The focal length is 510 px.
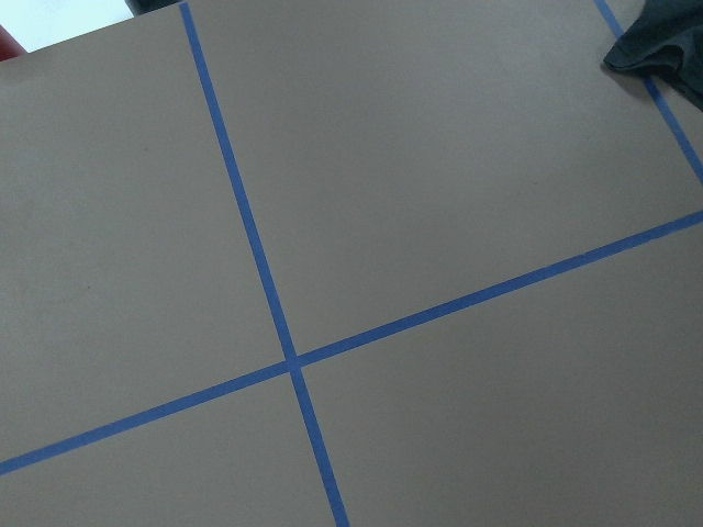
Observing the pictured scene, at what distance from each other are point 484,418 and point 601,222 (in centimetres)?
20.3

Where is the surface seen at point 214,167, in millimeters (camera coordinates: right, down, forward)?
(-131, -95, 488)

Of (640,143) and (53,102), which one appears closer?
(640,143)

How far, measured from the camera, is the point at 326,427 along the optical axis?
1.382ft

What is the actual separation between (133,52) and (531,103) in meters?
0.404

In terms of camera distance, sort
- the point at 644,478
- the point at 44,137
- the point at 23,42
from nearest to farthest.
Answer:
the point at 644,478, the point at 44,137, the point at 23,42

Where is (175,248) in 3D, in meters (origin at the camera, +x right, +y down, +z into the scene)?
(-0.162, -0.016, 0.469)

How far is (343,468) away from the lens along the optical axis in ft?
1.352

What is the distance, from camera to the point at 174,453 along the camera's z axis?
422mm

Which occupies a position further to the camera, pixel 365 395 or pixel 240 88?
pixel 240 88

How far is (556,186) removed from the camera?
46.5 cm

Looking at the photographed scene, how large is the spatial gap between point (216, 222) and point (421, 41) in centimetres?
27.1

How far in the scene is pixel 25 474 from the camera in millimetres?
423

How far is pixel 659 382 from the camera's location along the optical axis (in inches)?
16.38

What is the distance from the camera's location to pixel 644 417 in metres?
0.410

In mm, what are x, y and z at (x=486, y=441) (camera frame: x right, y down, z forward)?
(108, 141, 412)

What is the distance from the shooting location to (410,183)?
47.3 centimetres

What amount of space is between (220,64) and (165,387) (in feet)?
1.049

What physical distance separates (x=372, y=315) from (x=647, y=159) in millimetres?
290

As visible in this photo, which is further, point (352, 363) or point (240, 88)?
point (240, 88)

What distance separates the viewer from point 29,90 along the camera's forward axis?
52.2cm

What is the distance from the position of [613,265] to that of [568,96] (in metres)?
0.169

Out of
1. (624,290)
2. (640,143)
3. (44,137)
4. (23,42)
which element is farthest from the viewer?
(23,42)
